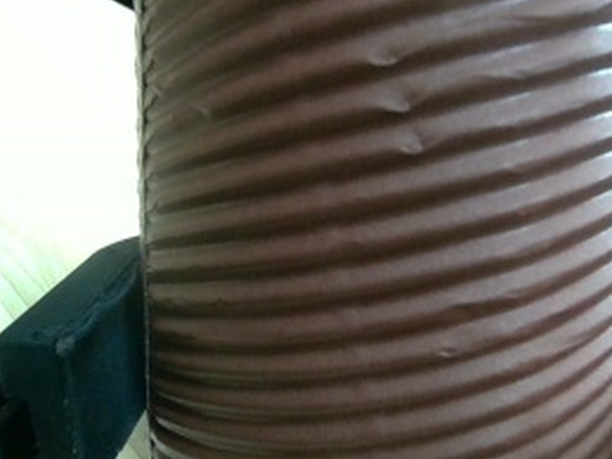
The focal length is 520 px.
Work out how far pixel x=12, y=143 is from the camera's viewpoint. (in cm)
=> Maybe 28.3 centimetres.
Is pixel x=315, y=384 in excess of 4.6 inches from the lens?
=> no
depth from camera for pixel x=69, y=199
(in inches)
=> 11.2 inches, roughly.
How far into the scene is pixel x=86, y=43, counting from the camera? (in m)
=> Estimated at 0.433 metres.
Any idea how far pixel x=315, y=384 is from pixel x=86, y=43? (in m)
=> It's about 0.455 metres.
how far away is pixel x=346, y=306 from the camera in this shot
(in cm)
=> Maybe 5.0 centimetres.
